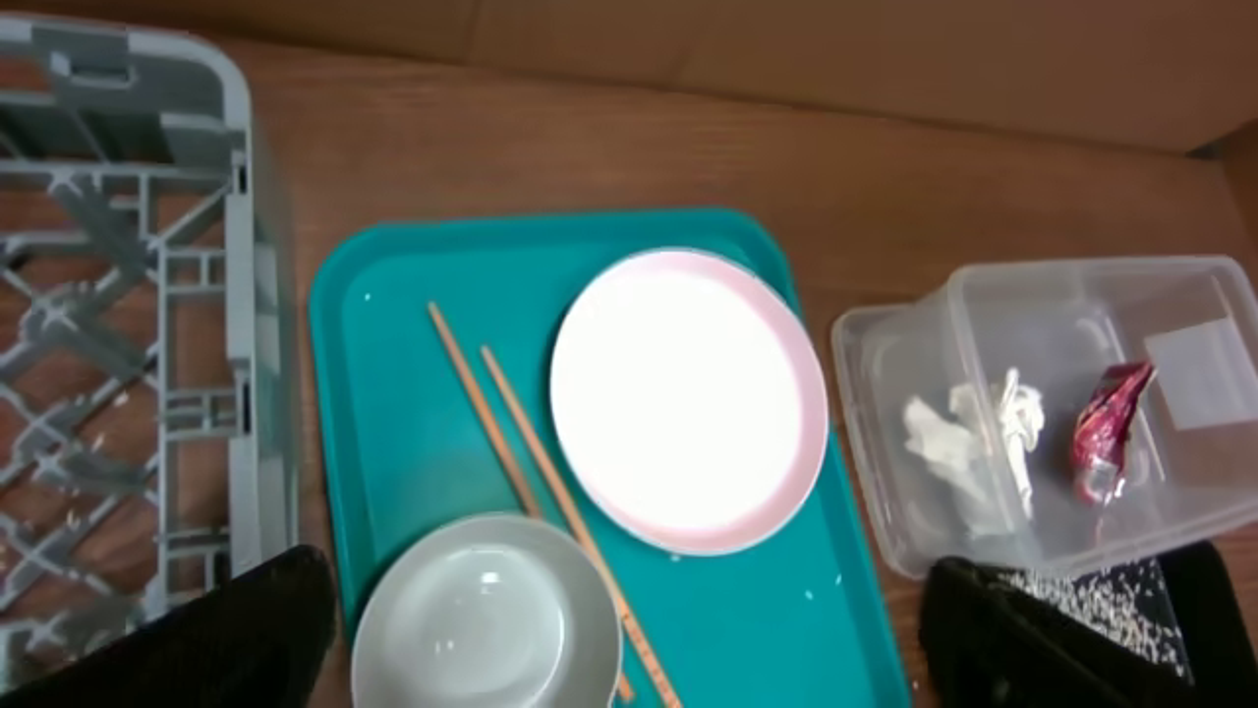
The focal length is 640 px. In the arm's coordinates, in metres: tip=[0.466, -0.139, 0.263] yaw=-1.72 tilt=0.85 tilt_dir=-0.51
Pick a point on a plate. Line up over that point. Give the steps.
Plate: pixel (688, 382)
Spot straight below the gripper: (439, 569)
Error right in the picture ≈ 0.143 m
Error up in the picture ≈ 0.113 m
Picture right, in the arm's axes = (cos(yaw), sin(yaw)) = (cos(-1.72), sin(-1.72)) = (-0.149, -0.989)
Picture up, in the arm's axes = (-sin(yaw), cos(yaw)) = (0.989, -0.149)
Move = error right × picture right + error up × picture up = 0.143 × (-0.149, -0.989) + 0.113 × (0.989, -0.149) = (0.090, -0.158) m
Target = tip + move = (0.466, -0.139) + (0.090, -0.158) = (0.556, -0.297) m
Length of the move = √(0.090² + (-0.158)²) = 0.182 m
Lined up before moving (within 0.02 m)? 0.182 ≥ 0.02, so no
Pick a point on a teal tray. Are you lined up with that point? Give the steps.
Teal tray: pixel (761, 618)
Spot straight below the gripper: (439, 569)
Error right in the picture ≈ 0.191 m
Error up in the picture ≈ -0.027 m
Picture right, in the arm's axes = (cos(yaw), sin(yaw)) = (cos(-1.72), sin(-1.72)) = (-0.149, -0.989)
Picture up, in the arm's axes = (-sin(yaw), cos(yaw)) = (0.989, -0.149)
Move = error right × picture right + error up × picture up = 0.191 × (-0.149, -0.989) + (-0.027) × (0.989, -0.149) = (-0.055, -0.185) m
Target = tip + move = (0.466, -0.139) + (-0.055, -0.185) = (0.411, -0.324) m
Length of the move = √((-0.055)² + (-0.185)²) = 0.193 m
Lined up (within 0.02 m)? 0.193 ≥ 0.02, so no
